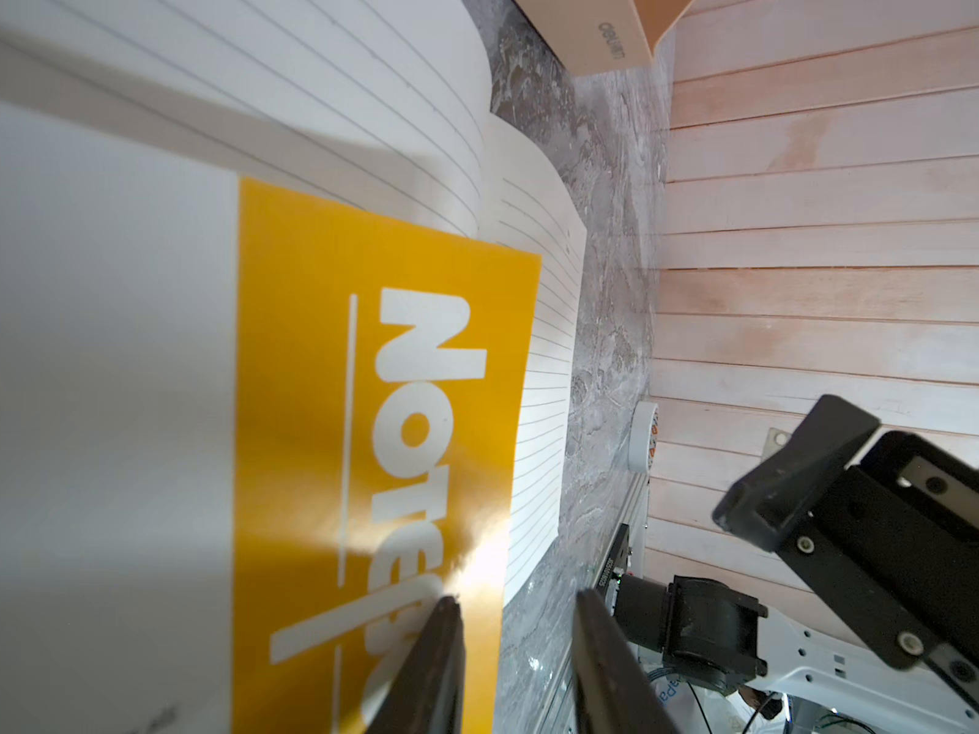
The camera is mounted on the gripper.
### Would cropping away the left half of the photo leave the lined notebook at (x=331, y=98) in it?
Options: no | yes
no

### To centre the lined notebook at (x=331, y=98), which direction would be counterproductive to pan, right or left?
Options: right | left
right

